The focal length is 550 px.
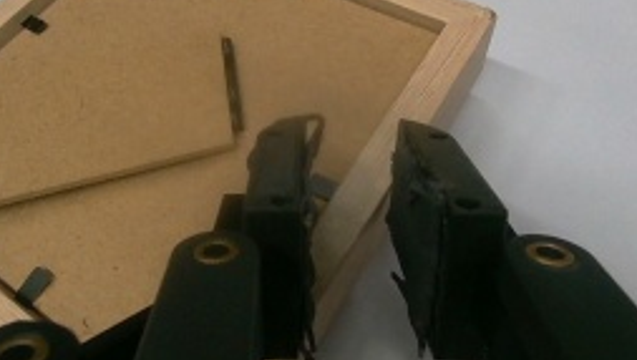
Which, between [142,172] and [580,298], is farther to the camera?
[142,172]

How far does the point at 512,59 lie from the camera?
159mm

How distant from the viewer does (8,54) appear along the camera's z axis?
0.127 metres

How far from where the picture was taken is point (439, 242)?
74mm

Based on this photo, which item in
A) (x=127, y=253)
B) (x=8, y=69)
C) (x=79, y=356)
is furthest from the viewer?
(x=8, y=69)

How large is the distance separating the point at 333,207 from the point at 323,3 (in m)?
0.059

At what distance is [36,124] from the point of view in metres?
0.103

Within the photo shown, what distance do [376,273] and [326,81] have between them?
0.160 ft

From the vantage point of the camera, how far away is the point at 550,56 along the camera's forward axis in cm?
15.8

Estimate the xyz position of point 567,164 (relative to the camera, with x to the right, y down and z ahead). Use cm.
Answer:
(6.3, -0.4, 14.2)

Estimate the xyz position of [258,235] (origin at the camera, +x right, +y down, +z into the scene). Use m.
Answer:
(-0.008, 0.007, 0.074)

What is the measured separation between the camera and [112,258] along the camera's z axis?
0.302 feet

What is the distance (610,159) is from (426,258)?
0.290 feet

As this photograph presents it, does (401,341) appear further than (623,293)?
Yes

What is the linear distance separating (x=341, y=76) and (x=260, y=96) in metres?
0.017

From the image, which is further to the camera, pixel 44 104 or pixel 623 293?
pixel 44 104

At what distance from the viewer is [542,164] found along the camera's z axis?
143 millimetres

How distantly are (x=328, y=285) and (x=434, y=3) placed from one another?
6.6cm

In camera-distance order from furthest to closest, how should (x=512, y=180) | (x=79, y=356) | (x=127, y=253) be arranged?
(x=512, y=180), (x=127, y=253), (x=79, y=356)

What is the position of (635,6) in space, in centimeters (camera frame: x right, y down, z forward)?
(9.5, -5.2, 16.5)

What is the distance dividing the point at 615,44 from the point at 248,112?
11.5 centimetres

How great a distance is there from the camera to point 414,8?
0.380ft

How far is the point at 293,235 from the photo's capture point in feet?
0.243
